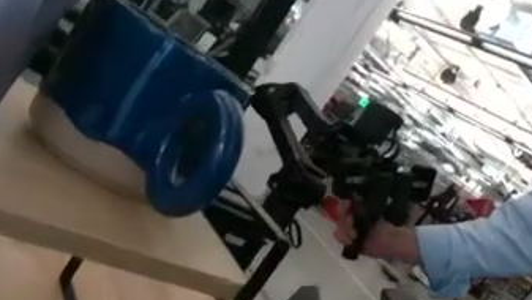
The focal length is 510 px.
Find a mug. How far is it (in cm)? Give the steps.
Location: (138, 106)
Edges: (105, 182), (186, 44)
Size in pixels = √((186 − 105)² + (182 − 44)²) = 160 px
True size ≈ 9.0 cm
Distance from the camera = focal length × true size / size in pixels = 510 × 9.0 / 160 = 28.7 cm
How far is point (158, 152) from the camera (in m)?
0.27
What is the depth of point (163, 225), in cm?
30.4
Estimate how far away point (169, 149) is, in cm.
26.9
